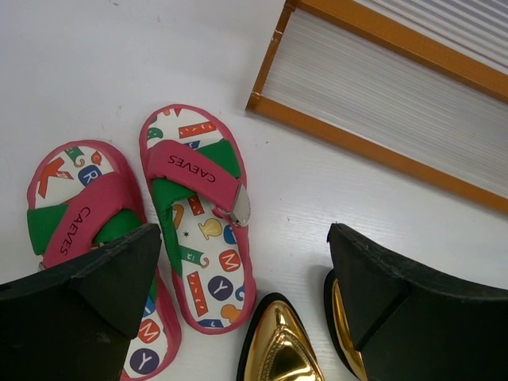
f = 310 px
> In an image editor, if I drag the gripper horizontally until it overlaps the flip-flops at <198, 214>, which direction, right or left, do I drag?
Left.
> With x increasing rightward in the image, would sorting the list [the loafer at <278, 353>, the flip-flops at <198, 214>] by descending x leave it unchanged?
Yes.
